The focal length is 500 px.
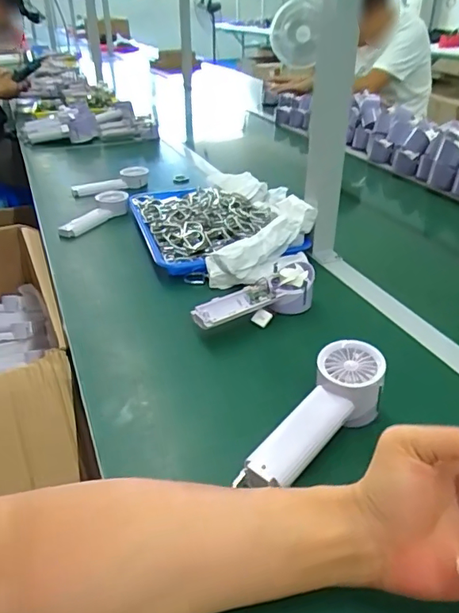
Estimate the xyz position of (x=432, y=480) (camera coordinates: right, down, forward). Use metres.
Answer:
(0.126, 0.108, 0.308)

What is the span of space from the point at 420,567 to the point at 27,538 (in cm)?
24.3

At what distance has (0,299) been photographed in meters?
1.000

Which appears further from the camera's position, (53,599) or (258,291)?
(258,291)

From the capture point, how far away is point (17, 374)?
57.5 centimetres

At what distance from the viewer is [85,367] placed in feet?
1.901

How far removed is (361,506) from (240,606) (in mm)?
103

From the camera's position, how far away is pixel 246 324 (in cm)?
64.9

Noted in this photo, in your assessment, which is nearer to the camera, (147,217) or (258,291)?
(258,291)

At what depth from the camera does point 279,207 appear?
895 mm

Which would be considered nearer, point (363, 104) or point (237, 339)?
point (237, 339)

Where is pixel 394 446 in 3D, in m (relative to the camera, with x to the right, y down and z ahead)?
(0.104, 0.088, 0.314)

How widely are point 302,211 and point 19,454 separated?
0.525 meters

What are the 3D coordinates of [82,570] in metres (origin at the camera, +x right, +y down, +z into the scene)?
(-0.088, 0.158, 0.298)

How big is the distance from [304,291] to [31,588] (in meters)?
0.474

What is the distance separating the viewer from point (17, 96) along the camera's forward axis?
2142 millimetres

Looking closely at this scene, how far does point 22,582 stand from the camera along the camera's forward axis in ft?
0.958

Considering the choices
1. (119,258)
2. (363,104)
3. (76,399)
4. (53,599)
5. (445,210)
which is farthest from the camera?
(363,104)

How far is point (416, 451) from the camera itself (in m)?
0.308

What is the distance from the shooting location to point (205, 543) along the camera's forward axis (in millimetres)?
313

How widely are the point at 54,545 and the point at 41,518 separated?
0.020 metres

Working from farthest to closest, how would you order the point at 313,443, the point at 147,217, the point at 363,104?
1. the point at 363,104
2. the point at 147,217
3. the point at 313,443

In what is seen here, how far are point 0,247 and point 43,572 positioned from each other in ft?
2.502
